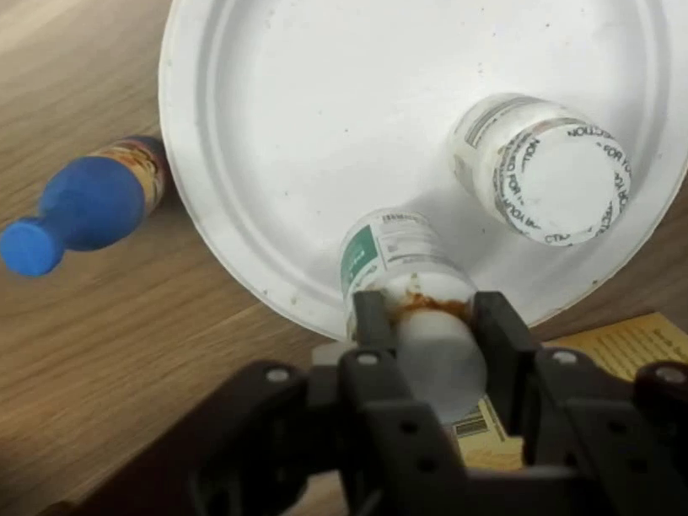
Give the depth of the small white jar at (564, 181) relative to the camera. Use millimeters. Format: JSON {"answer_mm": 193}
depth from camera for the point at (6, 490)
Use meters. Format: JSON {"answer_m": 0.33}
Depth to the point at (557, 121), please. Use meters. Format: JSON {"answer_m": 0.19}
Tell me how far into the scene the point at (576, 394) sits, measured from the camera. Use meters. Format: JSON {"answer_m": 0.12}
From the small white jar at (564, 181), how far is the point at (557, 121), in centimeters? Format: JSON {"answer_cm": 2}
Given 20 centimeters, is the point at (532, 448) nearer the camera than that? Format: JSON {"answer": true}
